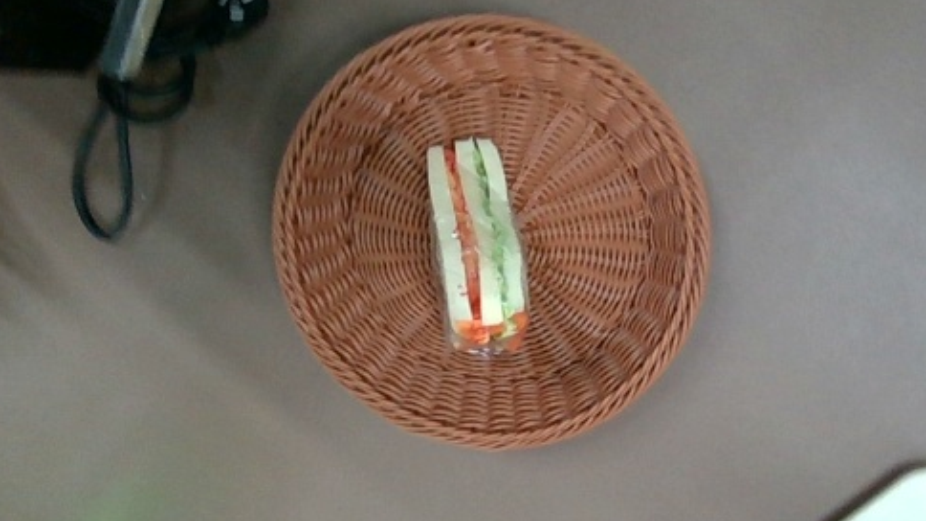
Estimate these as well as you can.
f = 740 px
Quick check: the wicker basket wider than 70 centimeters? Return a boolean.
False
